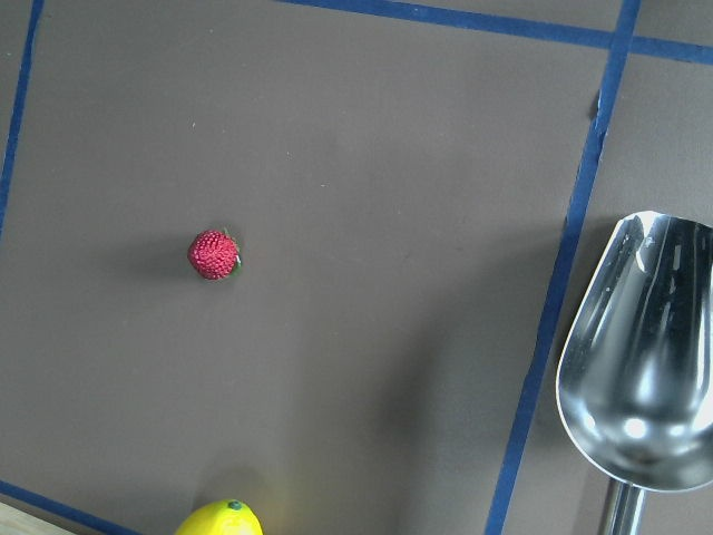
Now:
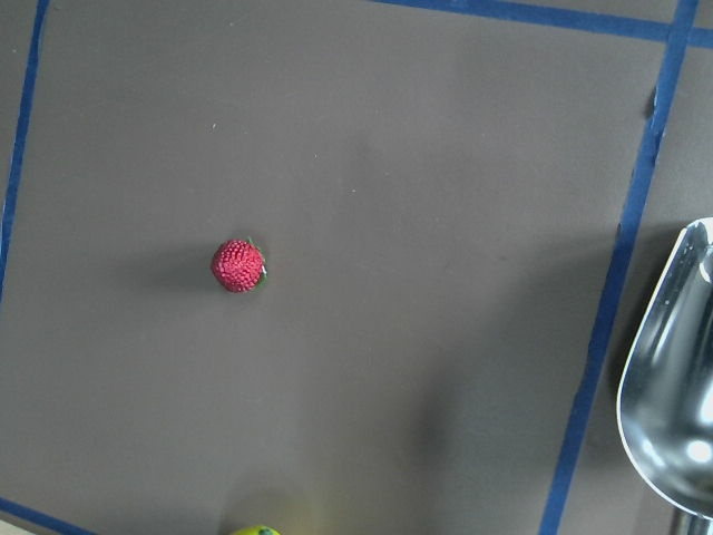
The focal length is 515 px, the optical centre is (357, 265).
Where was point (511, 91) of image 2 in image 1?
[467, 94]
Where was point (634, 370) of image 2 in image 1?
[576, 352]
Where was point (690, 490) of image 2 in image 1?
[626, 464]
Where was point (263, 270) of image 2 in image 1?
[237, 259]
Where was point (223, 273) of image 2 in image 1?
[198, 260]
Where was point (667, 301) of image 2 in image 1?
[608, 288]
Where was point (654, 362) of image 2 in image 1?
[594, 344]
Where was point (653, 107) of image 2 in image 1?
[597, 109]
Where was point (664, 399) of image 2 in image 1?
[603, 379]
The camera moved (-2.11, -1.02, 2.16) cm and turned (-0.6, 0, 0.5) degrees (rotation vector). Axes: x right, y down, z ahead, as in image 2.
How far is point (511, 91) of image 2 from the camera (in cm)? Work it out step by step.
Same point in image 1: (467, 94)
Lens distortion: small
Without the rotation = (467, 94) rotated by (0.6, 0, -0.5) degrees = (466, 87)
Shift in x = 466 - 511 = -45 px
Pixels from centre = 466 - 357 = 109 px
Depth = (focal length · move right - pixels from centre · move ahead) / shift = (515 · (-2.11) - 109 · 2.16) / (-45) = (-1086.65 - 235.44) / (-45) = -1322.09 / (-45) = 29.4 cm
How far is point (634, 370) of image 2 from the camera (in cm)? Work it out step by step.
Same point in image 1: (576, 352)
Lens distortion: small
Without the rotation = (576, 352) rotated by (0.6, 0, -0.5) degrees = (576, 345)
Shift in x = 576 - 634 = -58 px
Pixels from centre = 576 - 357 = 219 px
Depth = (focal length · move right - pixels from centre · move ahead) / shift = (515 · (-2.11) - 219 · 2.16) / (-58) = (-1086.65 - 473.04) / (-58) = -1559.69 / (-58) = 26.9 cm
